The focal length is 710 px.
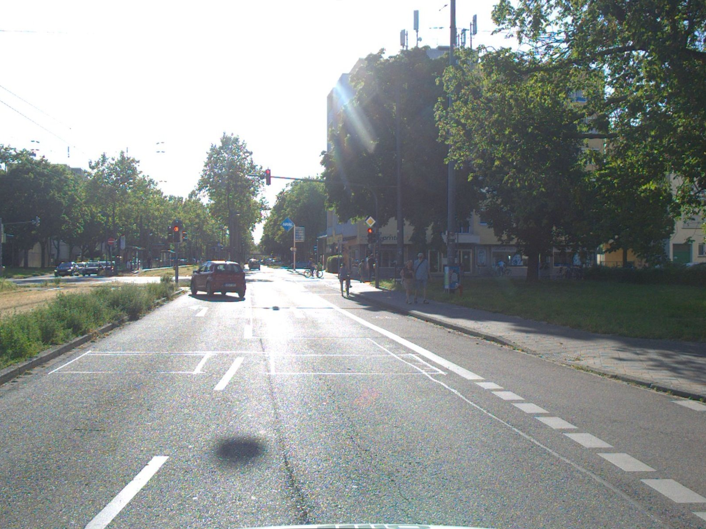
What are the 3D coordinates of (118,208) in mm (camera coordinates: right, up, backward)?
(-25725, 5855, -77380)

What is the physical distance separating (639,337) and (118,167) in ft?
224

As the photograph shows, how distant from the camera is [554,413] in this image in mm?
7196

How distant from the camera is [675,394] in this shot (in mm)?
8443

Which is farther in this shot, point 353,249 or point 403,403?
point 353,249

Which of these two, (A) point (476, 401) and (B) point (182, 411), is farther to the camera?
(A) point (476, 401)

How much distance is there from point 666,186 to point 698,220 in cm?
167

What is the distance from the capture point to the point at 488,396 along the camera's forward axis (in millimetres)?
8075

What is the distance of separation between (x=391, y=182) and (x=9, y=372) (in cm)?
3342

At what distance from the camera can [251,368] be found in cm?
988

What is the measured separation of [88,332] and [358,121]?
31.6 m

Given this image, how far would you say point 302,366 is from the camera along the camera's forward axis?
409 inches

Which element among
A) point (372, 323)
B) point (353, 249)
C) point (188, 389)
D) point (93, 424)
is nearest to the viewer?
point (93, 424)

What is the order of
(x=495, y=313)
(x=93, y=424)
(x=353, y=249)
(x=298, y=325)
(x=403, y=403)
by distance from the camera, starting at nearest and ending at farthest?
(x=93, y=424)
(x=403, y=403)
(x=298, y=325)
(x=495, y=313)
(x=353, y=249)

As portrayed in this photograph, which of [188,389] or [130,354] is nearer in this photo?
[188,389]

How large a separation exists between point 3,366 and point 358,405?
4.80 metres

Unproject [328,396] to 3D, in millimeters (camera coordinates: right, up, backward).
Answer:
(-268, -1411, -7950)

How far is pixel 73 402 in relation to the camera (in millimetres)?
7403

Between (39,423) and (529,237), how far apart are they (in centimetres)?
3885

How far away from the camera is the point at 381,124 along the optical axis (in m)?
41.3

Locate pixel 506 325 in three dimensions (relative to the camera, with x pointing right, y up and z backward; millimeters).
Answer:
(3518, -1323, -16433)

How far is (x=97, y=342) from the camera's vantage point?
12954 millimetres

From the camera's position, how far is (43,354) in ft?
34.4
